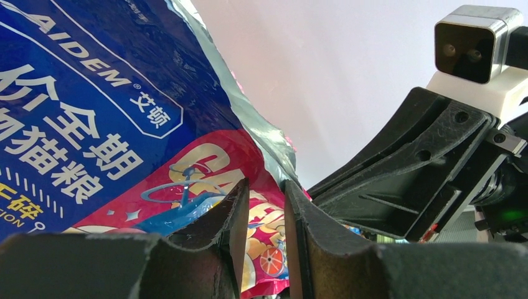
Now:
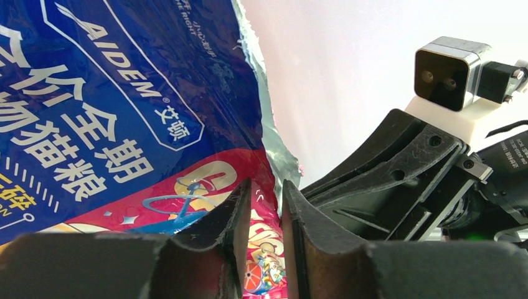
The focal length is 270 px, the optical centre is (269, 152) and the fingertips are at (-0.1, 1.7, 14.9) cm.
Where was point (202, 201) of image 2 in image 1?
[201, 184]
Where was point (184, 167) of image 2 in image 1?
[173, 154]
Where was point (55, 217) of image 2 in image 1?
[62, 222]
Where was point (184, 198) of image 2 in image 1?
[182, 184]
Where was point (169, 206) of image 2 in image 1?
[169, 195]
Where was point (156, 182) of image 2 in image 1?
[149, 174]
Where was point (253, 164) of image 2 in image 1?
[241, 143]
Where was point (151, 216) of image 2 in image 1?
[153, 208]
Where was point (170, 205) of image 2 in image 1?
[169, 193]
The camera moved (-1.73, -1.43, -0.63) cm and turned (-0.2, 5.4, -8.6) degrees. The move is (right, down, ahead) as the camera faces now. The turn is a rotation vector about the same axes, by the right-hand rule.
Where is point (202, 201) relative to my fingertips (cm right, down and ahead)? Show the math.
Same point in image 1: (201, 184)
Lens distortion: small
Without the rotation = (201, 184) rotated by (0.2, -5.4, 8.6) degrees = (169, 171)
Shift in x = 169 - 202 = -33 px
Pixels from centre = 169 - 269 = -100 px
Depth = (focal length * move right - pixels from centre * move ahead) / shift = (270 * (-1.73) - (-100) * (-0.63)) / (-33) = (-467.1 - 63) / (-33) = -530.1 / (-33) = 16.1 cm
Right of the camera = (x - centre x) * depth / focal length = (202 - 269) * 16.1 / 270 = -4.0 cm
Down from the camera = (y - centre y) * depth / focal length = (201 - 152) * 16.1 / 270 = 2.9 cm
From the fingertips = (right, down, depth) - fingertips = (-4.0, 2.9, 16.1) - (-0.1, 1.7, 14.9) = (-3.9, 1.2, 1.2) cm
Between the fingers? maybe
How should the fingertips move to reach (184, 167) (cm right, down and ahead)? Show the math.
Same point in image 1: (173, 154)
Lens distortion: small
Without the rotation = (173, 154) rotated by (0.2, -5.4, 8.6) degrees = (144, 136)
Shift in x = 144 - 184 = -40 px
Pixels from centre = 144 - 269 = -125 px
Depth = (focal length * move right - pixels from centre * move ahead) / shift = (270 * (-1.73) - (-125) * (-0.63)) / (-40) = (-467.1 - 78.75) / (-40) = -545.85 / (-40) = 13.6 cm
Right of the camera = (x - centre x) * depth / focal length = (184 - 269) * 13.6 / 270 = -4.3 cm
Down from the camera = (y - centre y) * depth / focal length = (167 - 152) * 13.6 / 270 = 0.8 cm
From the fingertips = (right, down, depth) - fingertips = (-4.3, 0.8, 13.6) - (-0.1, 1.7, 14.9) = (-4.2, -0.9, -1.3) cm
Between the fingers? maybe
